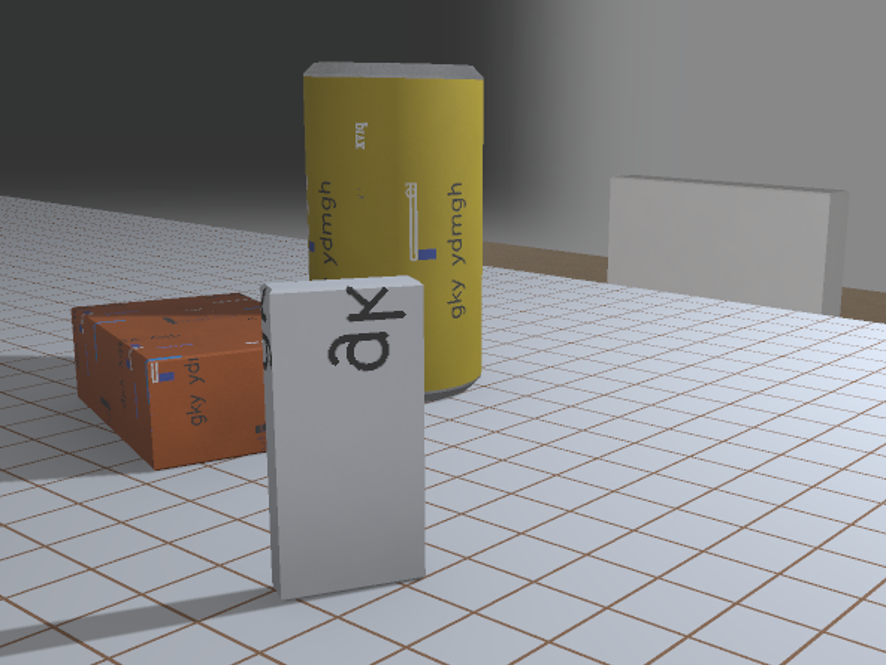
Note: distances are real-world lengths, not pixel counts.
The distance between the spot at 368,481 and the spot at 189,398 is 0.108 metres.
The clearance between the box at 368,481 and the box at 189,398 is 0.094 metres.
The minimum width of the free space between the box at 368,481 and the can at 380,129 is 0.142 metres.
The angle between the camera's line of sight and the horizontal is 12 degrees.
